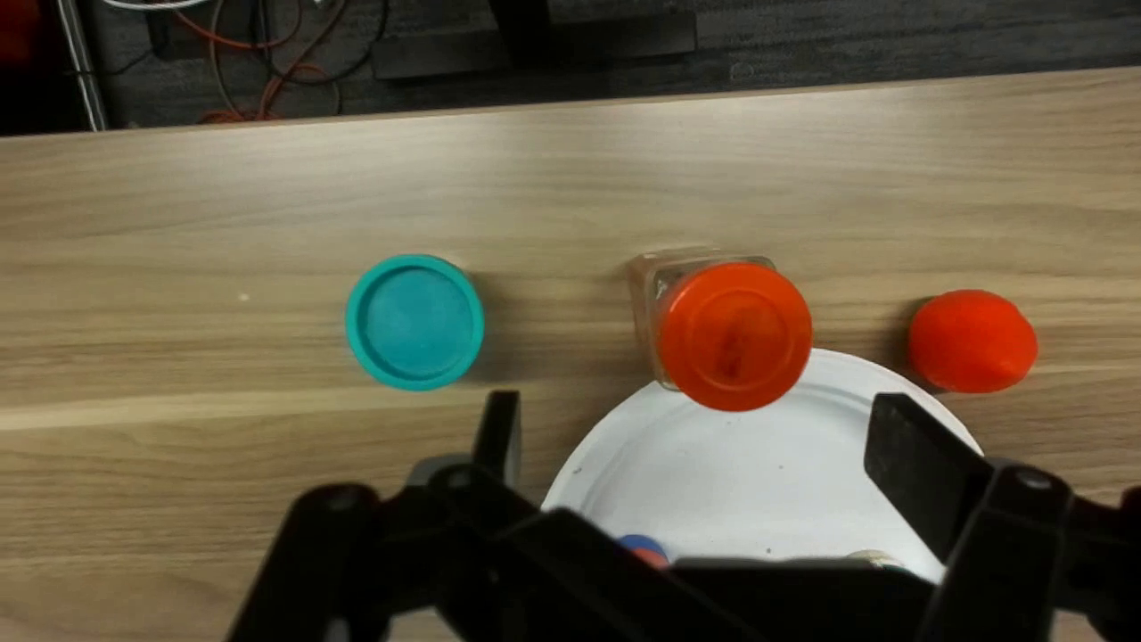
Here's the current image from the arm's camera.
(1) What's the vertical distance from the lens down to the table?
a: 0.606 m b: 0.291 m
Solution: b
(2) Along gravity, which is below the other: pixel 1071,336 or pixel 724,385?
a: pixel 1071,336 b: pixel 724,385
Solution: a
